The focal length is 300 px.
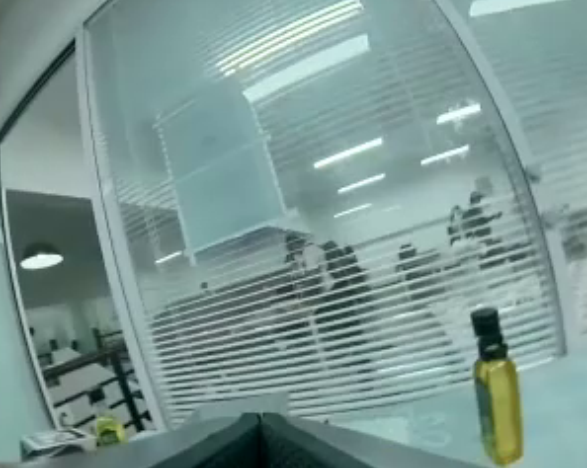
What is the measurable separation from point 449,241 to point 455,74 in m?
0.364

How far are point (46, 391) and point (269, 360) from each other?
1330mm

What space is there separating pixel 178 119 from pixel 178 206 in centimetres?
25.9

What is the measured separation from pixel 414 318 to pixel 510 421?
0.339m

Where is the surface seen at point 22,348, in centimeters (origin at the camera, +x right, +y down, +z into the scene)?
(-134.7, 55.0, 106.8)

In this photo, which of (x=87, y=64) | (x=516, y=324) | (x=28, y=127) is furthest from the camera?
(x=28, y=127)

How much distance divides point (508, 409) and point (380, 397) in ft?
1.251

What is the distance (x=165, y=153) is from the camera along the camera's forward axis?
2.707 ft

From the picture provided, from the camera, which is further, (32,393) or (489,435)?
(32,393)

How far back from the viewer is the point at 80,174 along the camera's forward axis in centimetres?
177.9

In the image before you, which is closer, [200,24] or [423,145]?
[423,145]

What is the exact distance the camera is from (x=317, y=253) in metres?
0.694

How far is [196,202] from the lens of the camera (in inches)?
31.35

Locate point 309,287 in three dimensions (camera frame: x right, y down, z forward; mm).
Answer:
(38, 125, 696)

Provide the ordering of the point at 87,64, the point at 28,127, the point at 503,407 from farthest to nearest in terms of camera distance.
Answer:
the point at 28,127 > the point at 87,64 > the point at 503,407

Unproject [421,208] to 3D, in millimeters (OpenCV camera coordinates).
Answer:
(273, -57, 622)

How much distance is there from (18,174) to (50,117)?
43.6 cm

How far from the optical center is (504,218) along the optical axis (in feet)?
1.835

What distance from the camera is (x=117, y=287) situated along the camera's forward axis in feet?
2.703

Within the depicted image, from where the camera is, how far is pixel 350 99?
2.203 feet

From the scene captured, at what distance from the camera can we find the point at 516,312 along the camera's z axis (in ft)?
1.775

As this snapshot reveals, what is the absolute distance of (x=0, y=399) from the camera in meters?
0.873
